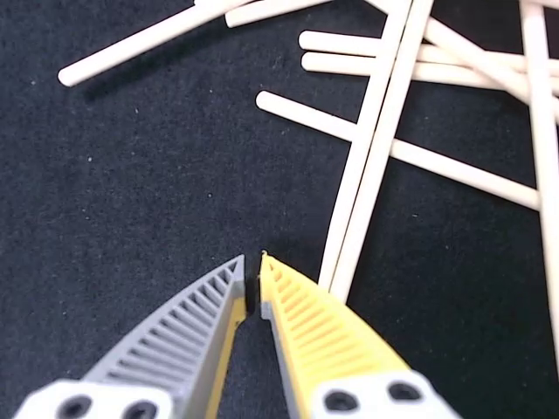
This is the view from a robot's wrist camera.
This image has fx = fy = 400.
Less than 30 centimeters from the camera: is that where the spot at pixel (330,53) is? yes
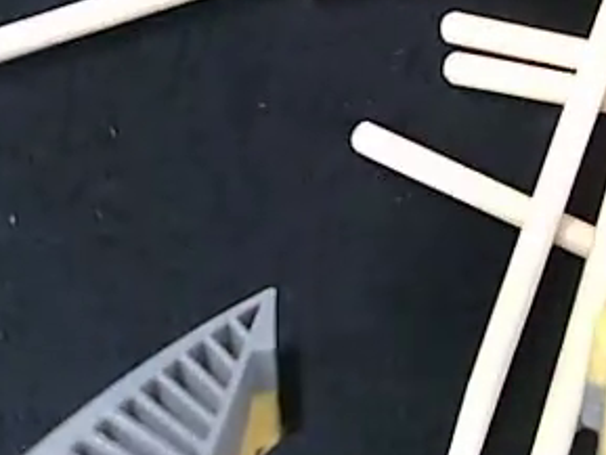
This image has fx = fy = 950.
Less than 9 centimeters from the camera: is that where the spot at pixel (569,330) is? no
